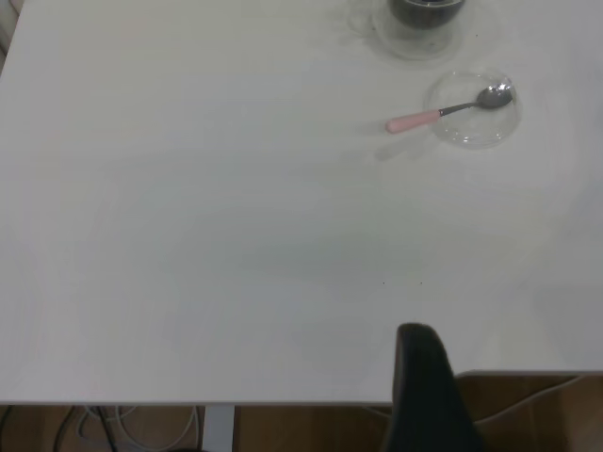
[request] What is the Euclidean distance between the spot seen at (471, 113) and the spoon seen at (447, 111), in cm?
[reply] approx. 2.4cm
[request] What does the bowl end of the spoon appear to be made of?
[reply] The bowl end of the spoon appears to be made of metal.
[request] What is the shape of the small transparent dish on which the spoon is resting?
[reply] Round
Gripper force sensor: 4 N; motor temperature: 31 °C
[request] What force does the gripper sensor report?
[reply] The gripper sensor reports a force of 4 N.
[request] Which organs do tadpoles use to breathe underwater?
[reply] Tadpoles use gills to breathe underwater.
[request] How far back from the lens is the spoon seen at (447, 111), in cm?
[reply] approx. 55.5cm
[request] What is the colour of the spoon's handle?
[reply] Pale pink
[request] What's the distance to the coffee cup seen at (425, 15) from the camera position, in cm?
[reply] approx. 52.8cm
